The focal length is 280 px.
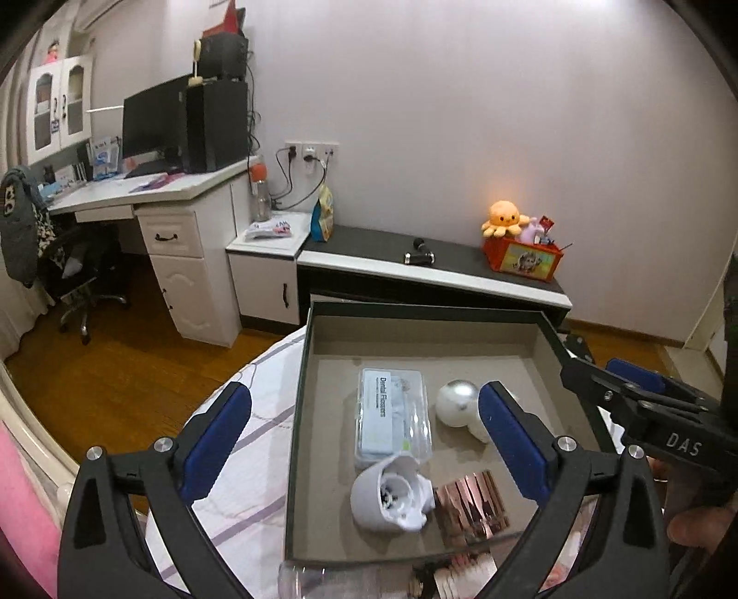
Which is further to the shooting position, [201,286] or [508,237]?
[508,237]

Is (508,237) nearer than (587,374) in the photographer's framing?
No

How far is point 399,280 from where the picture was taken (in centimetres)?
102.9

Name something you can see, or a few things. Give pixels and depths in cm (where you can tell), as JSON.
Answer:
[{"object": "white desk", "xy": [153, 195], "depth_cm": 72.5}, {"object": "office chair", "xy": [79, 267]}, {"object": "clear dental floss case", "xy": [392, 415]}, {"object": "shiny rose-gold box", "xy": [470, 502], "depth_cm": 15.2}, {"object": "silver dome", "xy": [459, 401], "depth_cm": 22.2}, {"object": "dark-rimmed box", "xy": [414, 309], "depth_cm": 29.5}]

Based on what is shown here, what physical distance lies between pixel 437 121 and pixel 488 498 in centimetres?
123.3

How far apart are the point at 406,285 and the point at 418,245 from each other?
0.695 ft

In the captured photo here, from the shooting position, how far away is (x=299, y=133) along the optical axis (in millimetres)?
1065

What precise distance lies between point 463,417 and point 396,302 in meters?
0.877

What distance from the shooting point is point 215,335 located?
1138mm

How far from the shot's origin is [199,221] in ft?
2.661

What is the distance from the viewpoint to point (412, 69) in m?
0.845

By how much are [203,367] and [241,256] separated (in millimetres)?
514

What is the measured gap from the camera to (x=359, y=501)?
154 mm

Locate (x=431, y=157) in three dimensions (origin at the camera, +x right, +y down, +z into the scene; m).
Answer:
(0.292, -0.621, 1.076)

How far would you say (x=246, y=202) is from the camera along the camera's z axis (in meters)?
1.103

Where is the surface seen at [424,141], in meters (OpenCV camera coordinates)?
(0.260, -0.681, 1.035)

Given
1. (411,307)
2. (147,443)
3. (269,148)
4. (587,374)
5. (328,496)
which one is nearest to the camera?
(587,374)

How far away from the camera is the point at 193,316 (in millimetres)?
1074
